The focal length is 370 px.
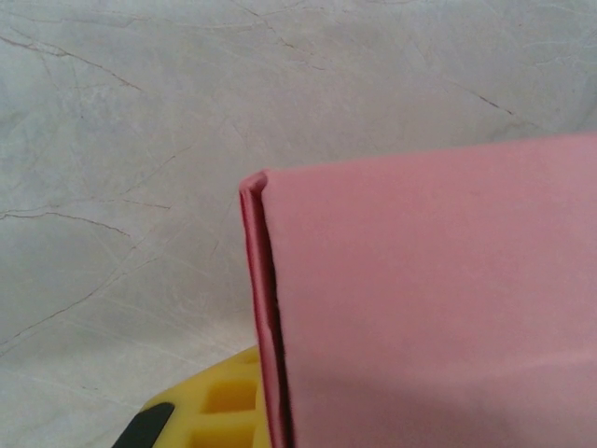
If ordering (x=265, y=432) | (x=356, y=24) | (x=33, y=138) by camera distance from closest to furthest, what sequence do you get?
(x=265, y=432), (x=33, y=138), (x=356, y=24)

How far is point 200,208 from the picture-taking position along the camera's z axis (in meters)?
0.137

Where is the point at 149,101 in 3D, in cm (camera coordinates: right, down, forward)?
(-5.4, -4.7, 13.7)

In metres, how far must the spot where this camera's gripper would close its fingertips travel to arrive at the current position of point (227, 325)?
0.049

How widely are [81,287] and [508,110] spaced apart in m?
0.190

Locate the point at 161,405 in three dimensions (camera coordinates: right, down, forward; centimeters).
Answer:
(-2.3, 3.1, 6.2)

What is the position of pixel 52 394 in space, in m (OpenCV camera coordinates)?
(-0.082, 0.058, 0.124)

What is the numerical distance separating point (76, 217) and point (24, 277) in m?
0.026

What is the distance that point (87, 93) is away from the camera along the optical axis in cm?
13.4

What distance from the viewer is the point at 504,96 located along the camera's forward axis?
163 mm

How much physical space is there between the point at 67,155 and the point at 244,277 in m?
0.078

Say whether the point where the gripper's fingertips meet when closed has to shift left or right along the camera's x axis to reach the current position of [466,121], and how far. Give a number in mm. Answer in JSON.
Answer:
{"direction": "right", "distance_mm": 75}

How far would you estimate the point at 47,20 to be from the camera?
0.438 ft

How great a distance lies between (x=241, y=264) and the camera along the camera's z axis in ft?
0.452

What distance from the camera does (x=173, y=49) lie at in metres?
0.140

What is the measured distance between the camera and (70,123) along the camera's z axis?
0.132m

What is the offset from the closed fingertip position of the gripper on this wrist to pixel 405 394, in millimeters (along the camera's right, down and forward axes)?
(11, -17, -54)

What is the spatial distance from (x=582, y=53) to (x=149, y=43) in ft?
0.641

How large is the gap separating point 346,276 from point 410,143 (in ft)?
0.412

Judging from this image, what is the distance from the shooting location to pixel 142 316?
131mm

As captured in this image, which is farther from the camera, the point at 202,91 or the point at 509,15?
the point at 509,15

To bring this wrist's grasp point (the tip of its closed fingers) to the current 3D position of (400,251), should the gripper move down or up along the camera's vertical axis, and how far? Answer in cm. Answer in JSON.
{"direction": "up", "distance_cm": 3.2}

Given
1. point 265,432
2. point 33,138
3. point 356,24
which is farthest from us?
point 356,24

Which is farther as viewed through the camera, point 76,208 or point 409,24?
point 409,24

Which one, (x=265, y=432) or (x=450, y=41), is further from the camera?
(x=450, y=41)

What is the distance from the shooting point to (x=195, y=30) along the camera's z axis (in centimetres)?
14.2
